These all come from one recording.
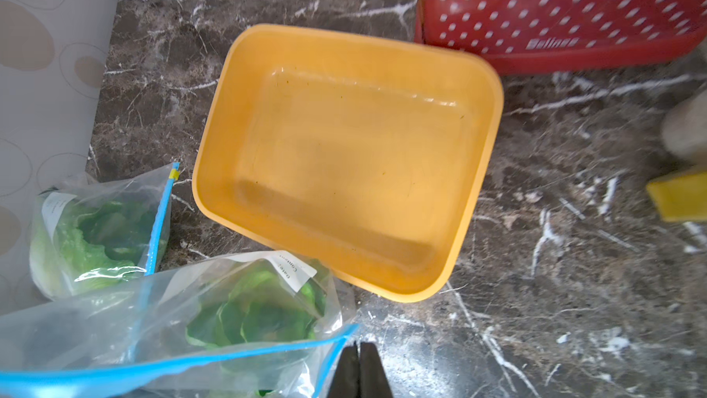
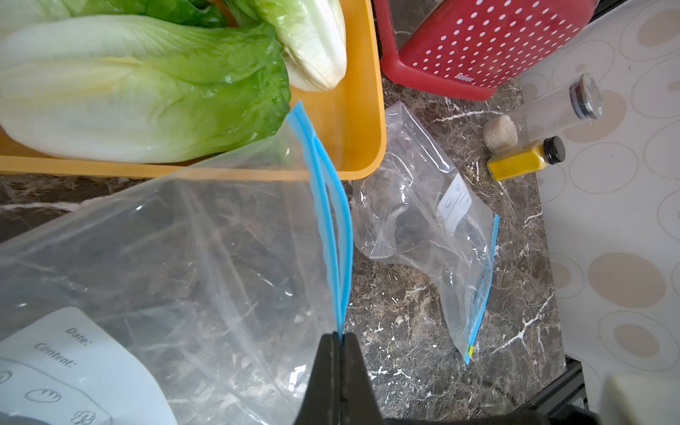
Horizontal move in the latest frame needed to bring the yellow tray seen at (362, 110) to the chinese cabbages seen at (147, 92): left.
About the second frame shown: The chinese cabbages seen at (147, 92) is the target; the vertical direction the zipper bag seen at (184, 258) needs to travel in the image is up.
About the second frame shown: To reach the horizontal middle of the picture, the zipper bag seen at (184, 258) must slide right.
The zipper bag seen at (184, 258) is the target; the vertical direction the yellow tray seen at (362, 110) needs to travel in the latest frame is down.
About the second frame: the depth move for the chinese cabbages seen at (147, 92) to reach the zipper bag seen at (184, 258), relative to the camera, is farther
